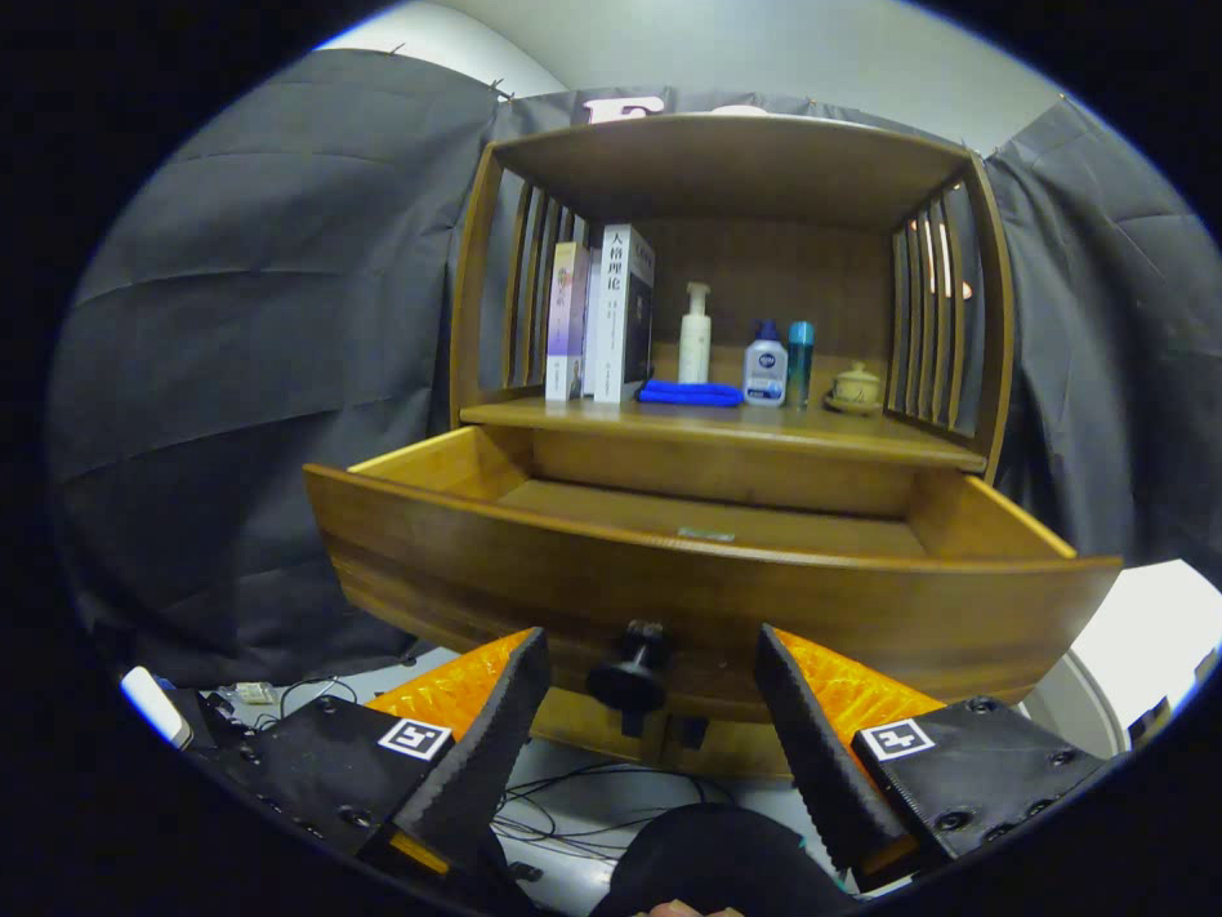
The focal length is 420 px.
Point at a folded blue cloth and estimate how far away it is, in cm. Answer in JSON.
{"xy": [690, 394], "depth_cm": 53.7}
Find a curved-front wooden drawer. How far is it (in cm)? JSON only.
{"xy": [704, 588], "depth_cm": 17.3}
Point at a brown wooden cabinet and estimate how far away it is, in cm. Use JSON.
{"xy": [730, 246], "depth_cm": 61.4}
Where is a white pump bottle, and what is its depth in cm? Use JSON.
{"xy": [695, 333], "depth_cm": 57.1}
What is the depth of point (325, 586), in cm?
73.2
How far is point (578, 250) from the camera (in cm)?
47.1
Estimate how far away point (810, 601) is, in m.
0.164
